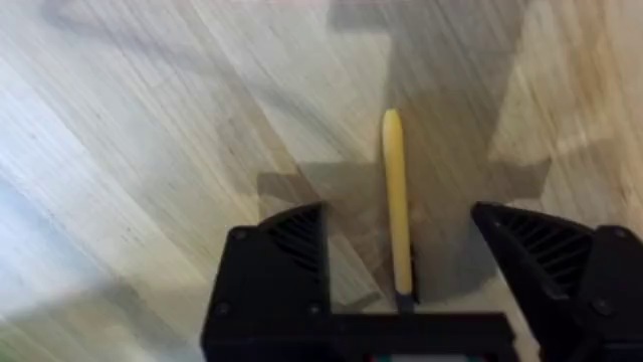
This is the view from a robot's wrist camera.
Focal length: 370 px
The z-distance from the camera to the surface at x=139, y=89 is 18 cm.
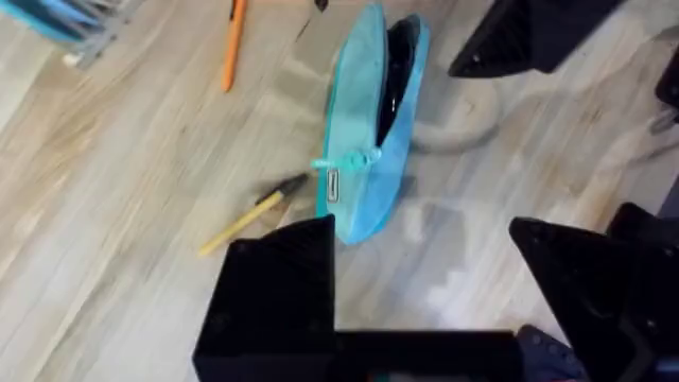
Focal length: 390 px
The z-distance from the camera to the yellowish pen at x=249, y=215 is 42 cm.
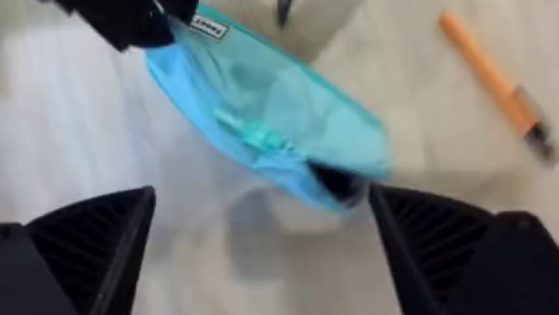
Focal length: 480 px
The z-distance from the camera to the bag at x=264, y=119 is 33 cm.
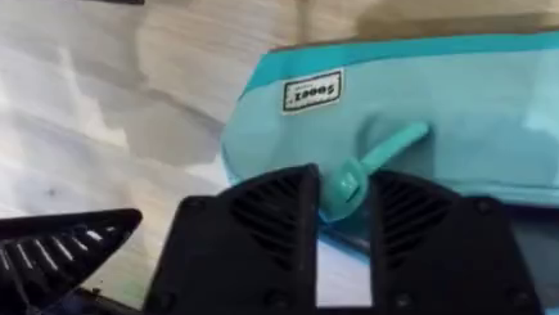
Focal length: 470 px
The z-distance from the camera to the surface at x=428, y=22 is 24 cm.
